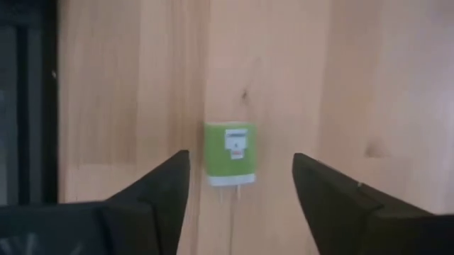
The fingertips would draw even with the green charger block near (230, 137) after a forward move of 3.5cm.
